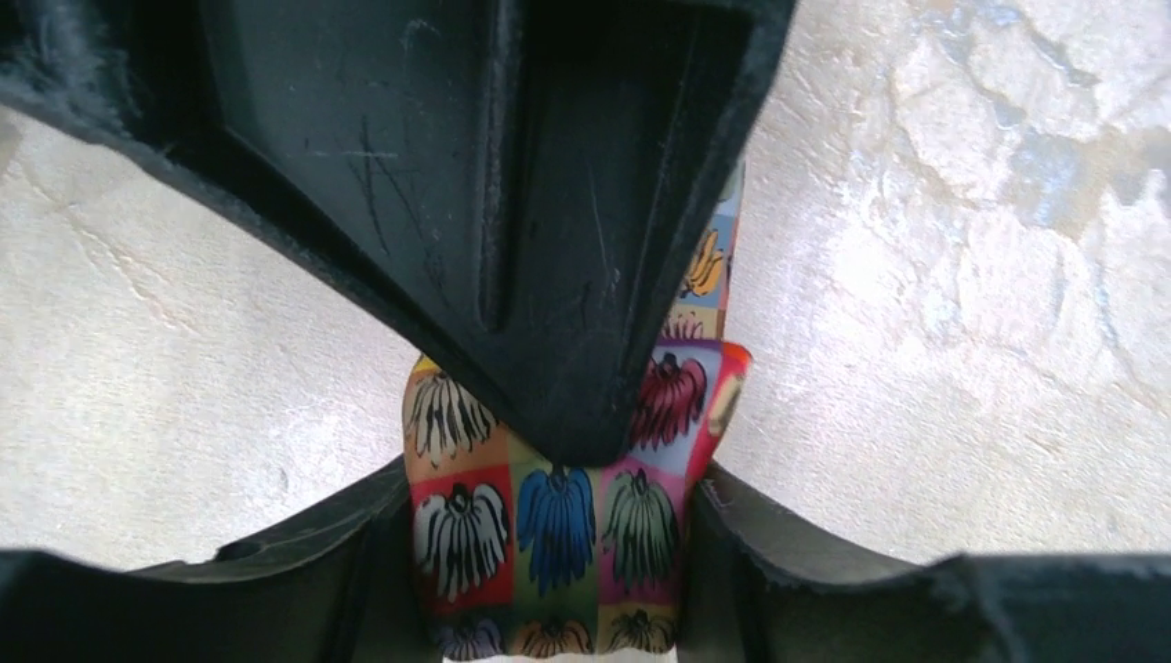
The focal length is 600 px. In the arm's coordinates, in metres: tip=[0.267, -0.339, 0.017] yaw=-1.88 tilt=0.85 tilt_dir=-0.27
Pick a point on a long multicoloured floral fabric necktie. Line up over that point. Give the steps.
Long multicoloured floral fabric necktie: at (550, 542)
Spot straight below the gripper: (563, 432)
Offset right in the picture ≈ 0.002 m
Offset up in the picture ≈ -0.010 m
Picture right, in the arm's axes = (cos(yaw), sin(yaw)) = (cos(-1.88), sin(-1.88)) = (-0.304, -0.953)
Picture up, in the arm's axes = (-sin(yaw), cos(yaw)) = (0.953, -0.304)
Move = offset right × picture right + offset up × picture up = 0.002 × (-0.304, -0.953) + (-0.010) × (0.953, -0.304) = (-0.010, 0.001) m
Goal = tip + move = (0.267, -0.339) + (-0.010, 0.001) = (0.257, -0.338) m
Distance to move = √((-0.010)² + 0.001²) = 0.010 m
Lined up already (within 0.02 m)? 0.010 < 0.02, so yes
